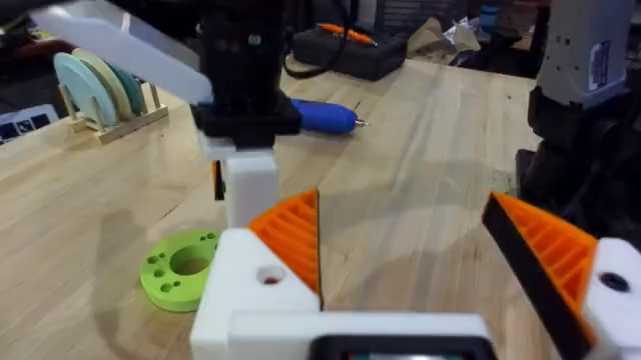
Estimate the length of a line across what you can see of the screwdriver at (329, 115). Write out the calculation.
Actual size ≈ 4.5 cm
Opposite edges: (327, 133), (331, 104)
Size in the image = sqrt((331 - 327)^2 + (133 - 104)^2) = 29 px
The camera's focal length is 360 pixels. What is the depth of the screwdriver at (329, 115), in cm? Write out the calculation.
Distance from the camera = focal length * actual size / size in the image = 360 * 4.5 / 29 = 55.9 cm
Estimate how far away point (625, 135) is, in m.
0.343
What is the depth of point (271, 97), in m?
0.252
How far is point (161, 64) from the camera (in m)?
0.213
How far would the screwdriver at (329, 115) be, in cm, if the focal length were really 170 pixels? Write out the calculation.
Distance from the camera = focal length * actual size / size in the image = 170 * 4.5 / 29 = 26.4 cm
